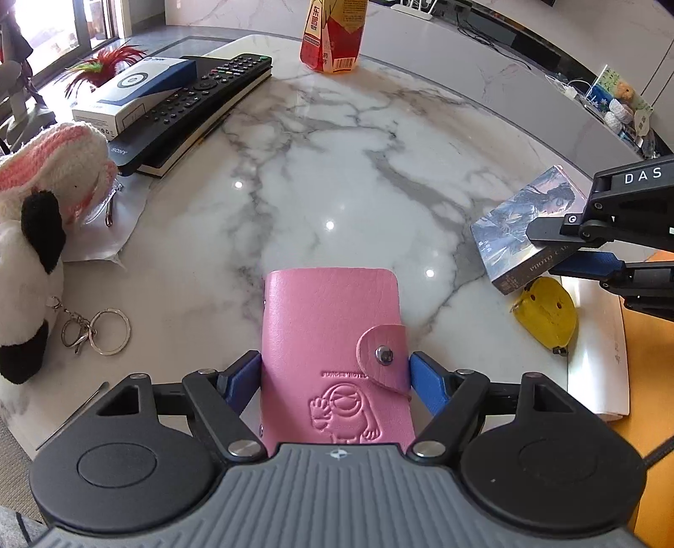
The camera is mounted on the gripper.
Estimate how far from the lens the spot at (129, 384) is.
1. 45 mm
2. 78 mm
2

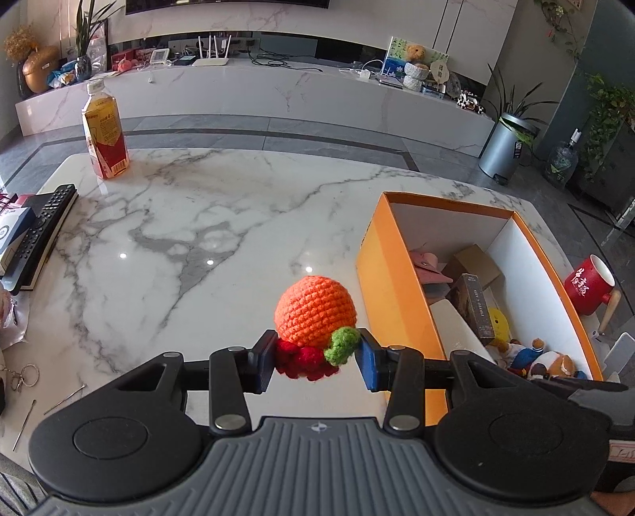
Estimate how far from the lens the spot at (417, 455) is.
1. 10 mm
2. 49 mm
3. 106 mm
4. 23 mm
2

